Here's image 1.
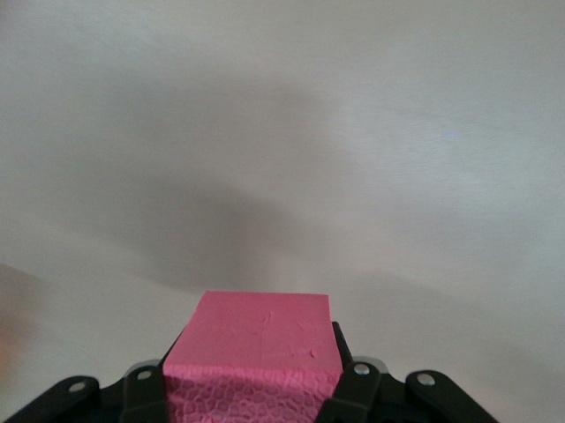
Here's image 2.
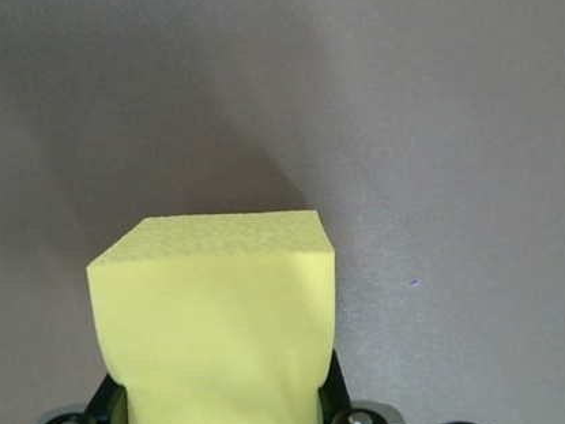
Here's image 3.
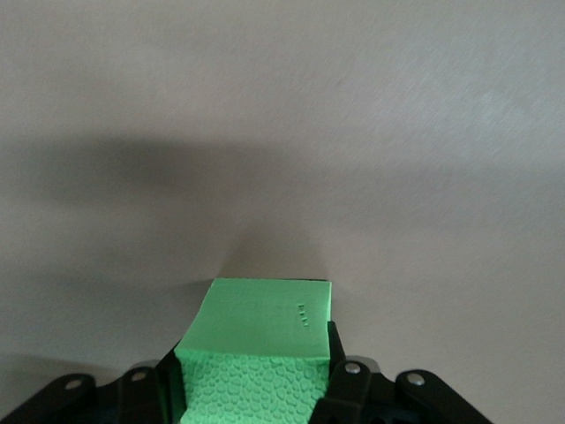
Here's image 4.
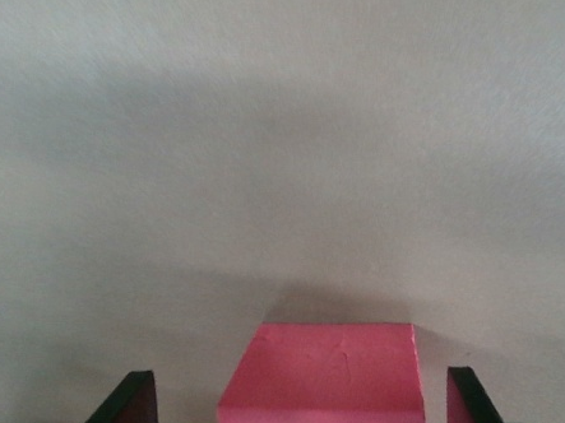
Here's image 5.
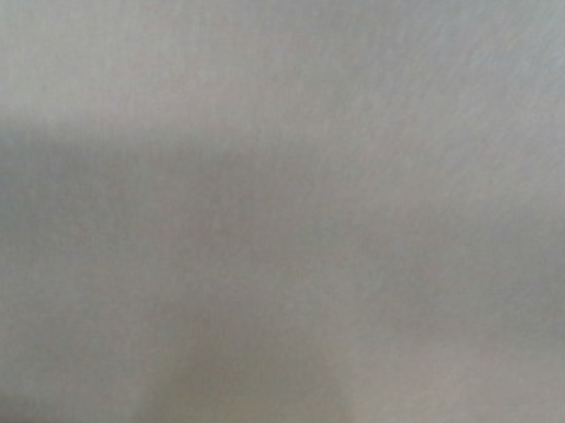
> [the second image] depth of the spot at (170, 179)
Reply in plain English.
Looking through the camera, the spot at (170, 179) is about 19.2 cm away.
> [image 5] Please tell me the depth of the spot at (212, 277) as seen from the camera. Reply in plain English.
From the lens, the spot at (212, 277) is about 16.5 cm away.
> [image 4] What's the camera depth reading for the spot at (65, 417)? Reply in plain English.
The camera is separated from the spot at (65, 417) by 22.8 cm.
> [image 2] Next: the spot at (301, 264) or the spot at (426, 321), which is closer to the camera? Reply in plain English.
Of the spot at (301, 264) and the spot at (426, 321), the camera is closer to the spot at (301, 264).
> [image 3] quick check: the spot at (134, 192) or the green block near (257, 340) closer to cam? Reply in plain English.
Comparing the spot at (134, 192) with the green block near (257, 340), the nearer to the camera is the green block near (257, 340).
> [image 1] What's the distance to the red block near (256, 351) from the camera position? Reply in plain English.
The distance from the camera to the red block near (256, 351) is 12.8 cm.
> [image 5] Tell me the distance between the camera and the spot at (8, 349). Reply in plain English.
The spot at (8, 349) is at a depth of 17.1 cm.
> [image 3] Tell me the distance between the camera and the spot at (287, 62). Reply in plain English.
The spot at (287, 62) lies at roughly 15.3 cm from the camera.
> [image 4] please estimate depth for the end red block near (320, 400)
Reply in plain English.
The end red block near (320, 400) has a depth from the camera of 14.0 cm.
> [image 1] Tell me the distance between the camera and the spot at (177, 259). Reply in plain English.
Looking through the camera, the spot at (177, 259) is about 26.5 cm away.
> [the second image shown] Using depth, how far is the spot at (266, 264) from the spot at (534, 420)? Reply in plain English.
The Euclidean distance from the spot at (266, 264) to the spot at (534, 420) measures 15.3 cm.
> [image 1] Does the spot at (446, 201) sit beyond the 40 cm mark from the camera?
No
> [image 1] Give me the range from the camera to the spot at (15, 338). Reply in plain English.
Seen from the camera, the spot at (15, 338) lies at a depth of 29.6 cm.
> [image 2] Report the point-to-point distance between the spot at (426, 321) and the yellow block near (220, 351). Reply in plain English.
The spot at (426, 321) and the yellow block near (220, 351) sit about 10.5 cm from each other.
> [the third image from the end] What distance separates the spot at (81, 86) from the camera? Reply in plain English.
Relative to the camera, the spot at (81, 86) sits at a depth of 15.8 cm.
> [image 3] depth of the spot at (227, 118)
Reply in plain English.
Along the camera's viewing axis, the spot at (227, 118) is 15.9 cm out.
